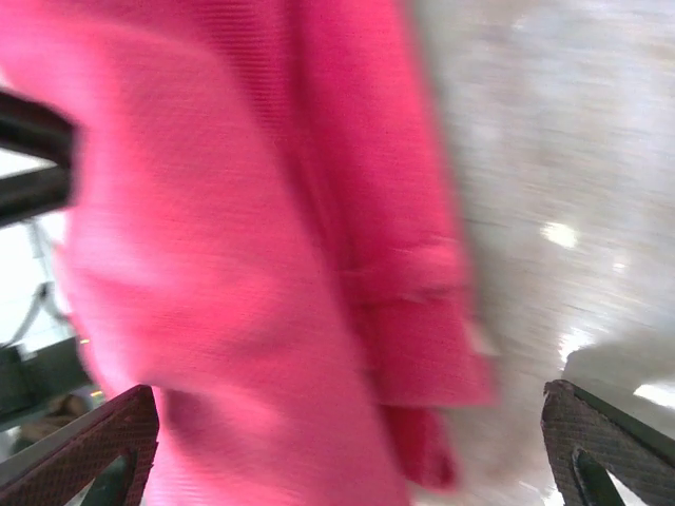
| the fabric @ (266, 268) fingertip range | 3.7 cm |
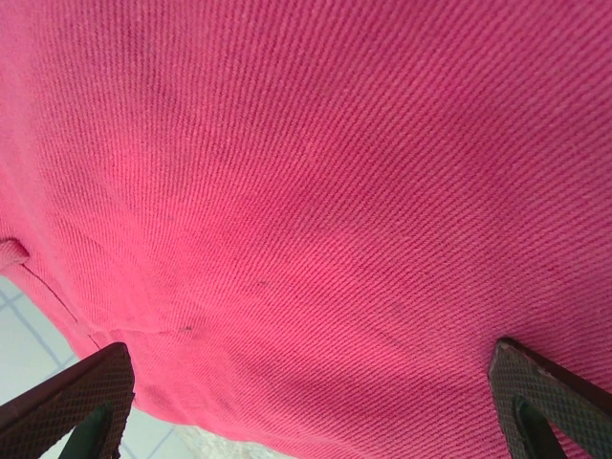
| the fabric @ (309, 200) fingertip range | 4.2 cm |
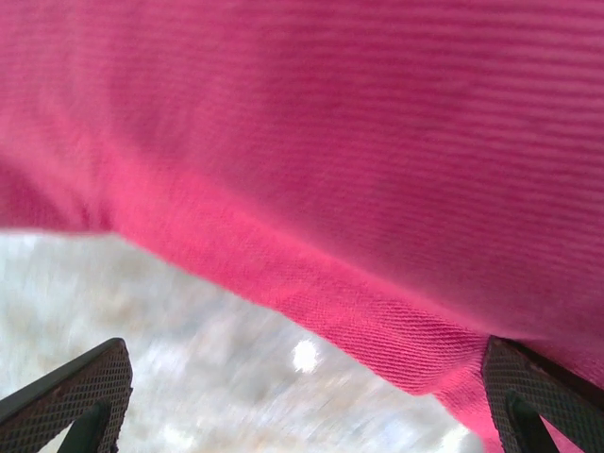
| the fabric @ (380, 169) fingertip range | 5.2 cm |
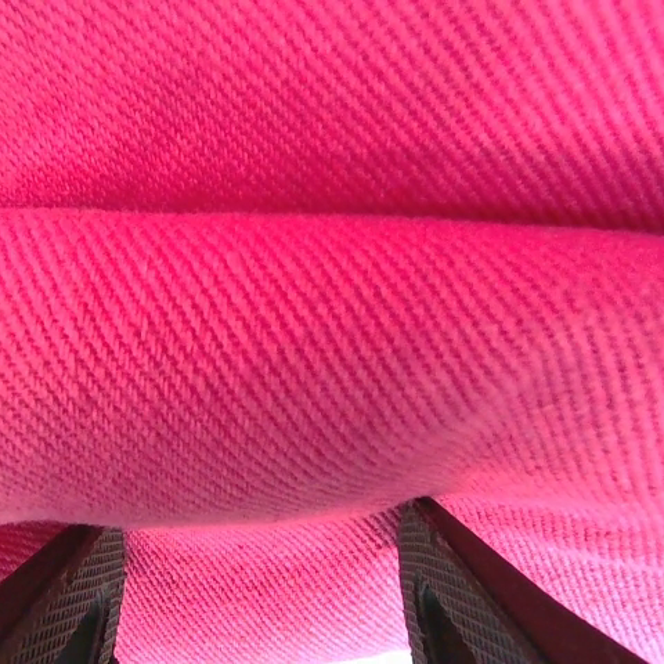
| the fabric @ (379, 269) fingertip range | 5.4 cm |
